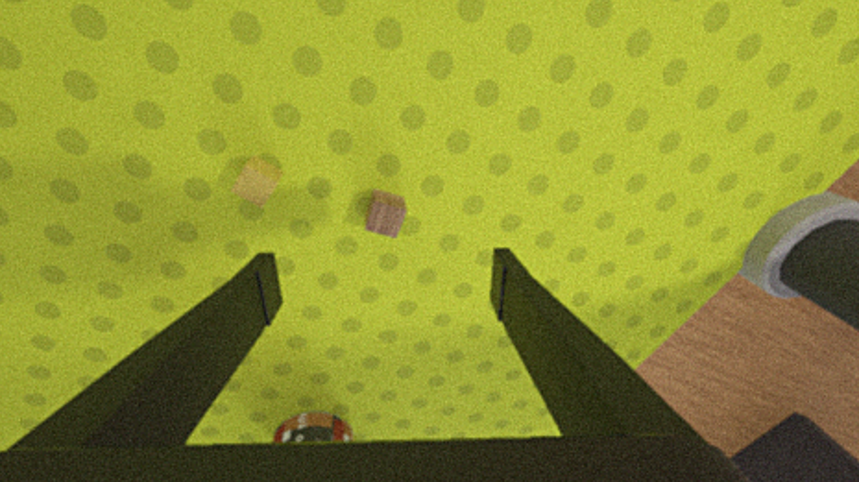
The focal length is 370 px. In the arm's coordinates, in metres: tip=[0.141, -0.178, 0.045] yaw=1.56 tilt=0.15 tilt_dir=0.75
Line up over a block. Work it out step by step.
Block: at (385, 213)
Spot straight below the gripper: (376, 177)
Offset right in the image ≈ 0.004 m
Offset up in the image ≈ -0.016 m
Image right, in the arm's axes = (cos(yaw), sin(yaw)) = (cos(1.56), sin(1.56)) = (0.011, 1.000)
Image up, in the arm's axes = (-sin(yaw), cos(yaw)) = (-1.000, 0.011)
Move = offset right × image right + offset up × image up = 0.004 × (0.011, 1.000) + (-0.016) × (-1.000, 0.011) = (0.016, 0.004) m
Goal = tip + move = (0.141, -0.178) + (0.016, 0.004) = (0.157, -0.174) m
Length of the move = √(0.016² + 0.004²) = 0.016 m
Lined up before moving (within 0.02 m)? 0.016 < 0.02, so yes
